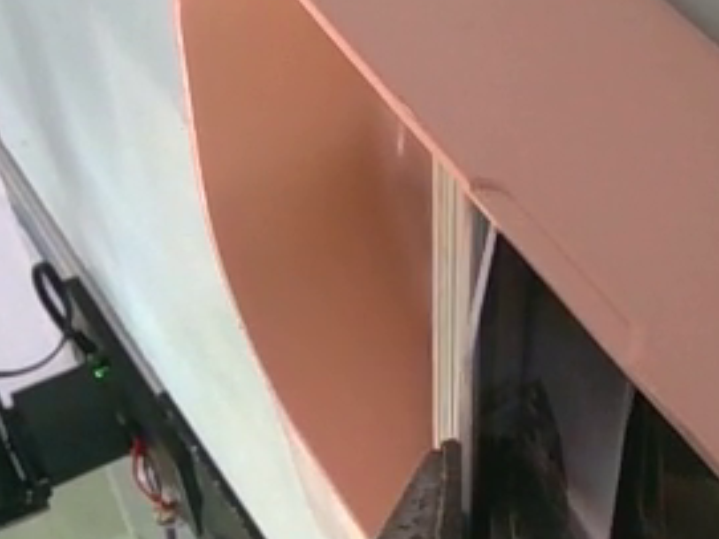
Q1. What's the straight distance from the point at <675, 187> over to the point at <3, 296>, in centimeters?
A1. 94.7 centimeters

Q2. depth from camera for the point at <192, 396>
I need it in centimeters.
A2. 55.9 centimeters

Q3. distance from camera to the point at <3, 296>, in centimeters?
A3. 100.0 centimeters

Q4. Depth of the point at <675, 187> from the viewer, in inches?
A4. 4.4 inches

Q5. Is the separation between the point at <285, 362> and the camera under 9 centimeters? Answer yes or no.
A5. no

